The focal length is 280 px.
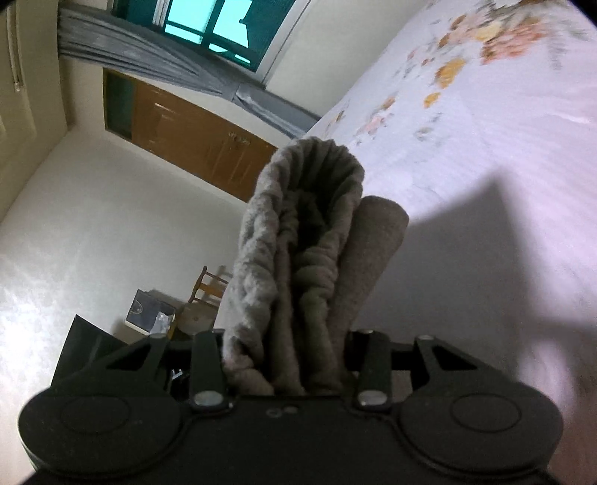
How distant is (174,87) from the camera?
67.34 inches

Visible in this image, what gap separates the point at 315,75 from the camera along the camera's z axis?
1.459 meters

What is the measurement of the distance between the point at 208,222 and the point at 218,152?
696 mm

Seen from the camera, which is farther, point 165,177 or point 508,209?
point 165,177

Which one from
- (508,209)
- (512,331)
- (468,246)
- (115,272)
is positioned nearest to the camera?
(512,331)

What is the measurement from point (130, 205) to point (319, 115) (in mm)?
1867

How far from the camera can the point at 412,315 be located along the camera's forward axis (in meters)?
0.260

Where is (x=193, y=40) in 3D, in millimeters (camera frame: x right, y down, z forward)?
(-725, -1542, 1441)

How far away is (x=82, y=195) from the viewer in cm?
203.6

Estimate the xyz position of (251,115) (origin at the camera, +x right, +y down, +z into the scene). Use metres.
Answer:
(-0.319, -1.031, 1.837)

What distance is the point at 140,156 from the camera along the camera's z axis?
242.2 centimetres

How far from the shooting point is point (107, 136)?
2.226 m

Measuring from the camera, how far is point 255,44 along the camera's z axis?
55.85 inches

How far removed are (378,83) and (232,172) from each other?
193.0cm

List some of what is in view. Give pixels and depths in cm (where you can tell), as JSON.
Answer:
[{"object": "sheet", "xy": [485, 187], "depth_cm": 23.0}, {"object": "gathered elastic waistband", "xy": [310, 231]}, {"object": "small chair", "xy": [209, 284], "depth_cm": 234.7}, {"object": "wooden door", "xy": [187, 138], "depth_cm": 217.8}]

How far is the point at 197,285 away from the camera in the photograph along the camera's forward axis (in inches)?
86.63

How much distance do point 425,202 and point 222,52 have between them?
1929mm

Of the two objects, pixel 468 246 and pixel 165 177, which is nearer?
pixel 468 246
